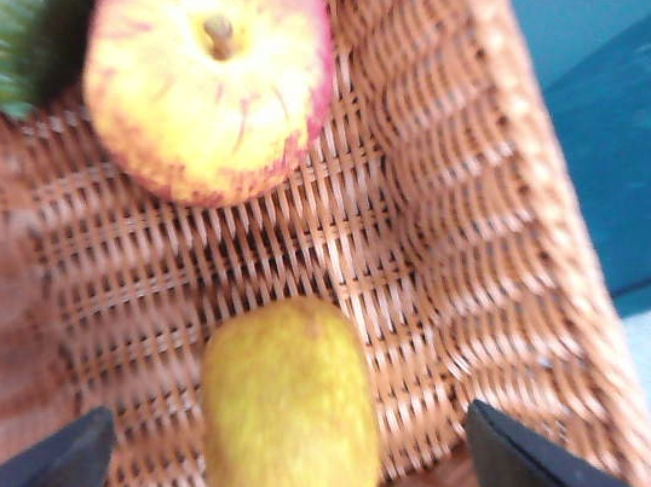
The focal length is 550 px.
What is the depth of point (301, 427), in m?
0.150
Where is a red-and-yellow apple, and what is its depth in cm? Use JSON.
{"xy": [207, 92], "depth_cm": 13.7}
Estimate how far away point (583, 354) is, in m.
0.158
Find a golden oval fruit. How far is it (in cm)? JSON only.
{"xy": [284, 406], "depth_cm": 15.0}
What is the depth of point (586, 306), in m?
0.157
